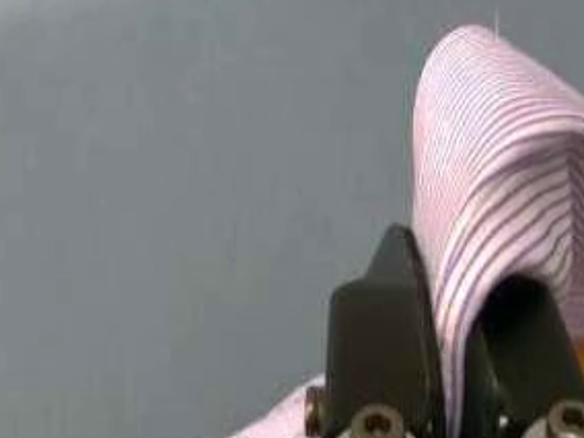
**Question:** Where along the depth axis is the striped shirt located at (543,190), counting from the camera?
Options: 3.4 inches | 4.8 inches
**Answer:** 4.8 inches

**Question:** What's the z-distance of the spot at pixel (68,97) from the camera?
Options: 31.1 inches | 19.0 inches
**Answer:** 19.0 inches

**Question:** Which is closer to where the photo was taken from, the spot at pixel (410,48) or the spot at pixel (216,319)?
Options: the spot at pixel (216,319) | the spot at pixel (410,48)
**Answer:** the spot at pixel (410,48)

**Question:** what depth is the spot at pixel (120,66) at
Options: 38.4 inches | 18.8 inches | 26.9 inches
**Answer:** 18.8 inches

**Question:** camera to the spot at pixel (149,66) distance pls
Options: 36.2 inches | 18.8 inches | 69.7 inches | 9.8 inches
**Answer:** 18.8 inches

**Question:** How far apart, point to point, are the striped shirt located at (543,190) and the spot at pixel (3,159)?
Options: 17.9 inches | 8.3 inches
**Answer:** 17.9 inches

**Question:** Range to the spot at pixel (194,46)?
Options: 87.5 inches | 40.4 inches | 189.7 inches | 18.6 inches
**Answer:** 18.6 inches

